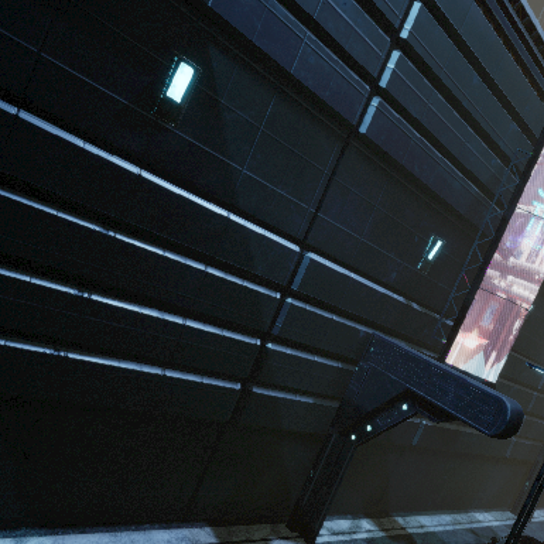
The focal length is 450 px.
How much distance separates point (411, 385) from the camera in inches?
341

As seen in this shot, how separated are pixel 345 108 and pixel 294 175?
1498 millimetres

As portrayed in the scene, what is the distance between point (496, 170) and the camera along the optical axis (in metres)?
10.8

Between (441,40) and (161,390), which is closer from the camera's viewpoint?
(161,390)

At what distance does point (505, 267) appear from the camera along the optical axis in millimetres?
12389

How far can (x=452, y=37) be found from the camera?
30.3ft

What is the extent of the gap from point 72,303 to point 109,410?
2.01 m

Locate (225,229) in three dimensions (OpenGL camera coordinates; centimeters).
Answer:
(-71, 65, -766)

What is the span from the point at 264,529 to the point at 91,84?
29.3 ft

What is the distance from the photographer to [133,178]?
6.82 m

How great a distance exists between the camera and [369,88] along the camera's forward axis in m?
8.78

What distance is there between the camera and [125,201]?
6.83m

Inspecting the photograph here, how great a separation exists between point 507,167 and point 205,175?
812cm

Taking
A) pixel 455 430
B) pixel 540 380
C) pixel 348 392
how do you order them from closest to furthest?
pixel 348 392
pixel 455 430
pixel 540 380

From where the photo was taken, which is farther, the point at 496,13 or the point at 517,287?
the point at 517,287

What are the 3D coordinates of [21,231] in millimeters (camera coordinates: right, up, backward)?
(-3126, 475, -6316)

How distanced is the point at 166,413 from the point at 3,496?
2.54m

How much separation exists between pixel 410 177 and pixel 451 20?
302 cm

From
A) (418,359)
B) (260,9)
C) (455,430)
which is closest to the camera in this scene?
(260,9)

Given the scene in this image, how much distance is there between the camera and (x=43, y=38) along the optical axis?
619cm

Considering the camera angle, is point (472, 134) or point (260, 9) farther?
point (472, 134)

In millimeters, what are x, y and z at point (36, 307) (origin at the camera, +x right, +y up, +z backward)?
(-3138, -522, -6583)

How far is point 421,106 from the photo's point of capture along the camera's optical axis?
9.12 metres
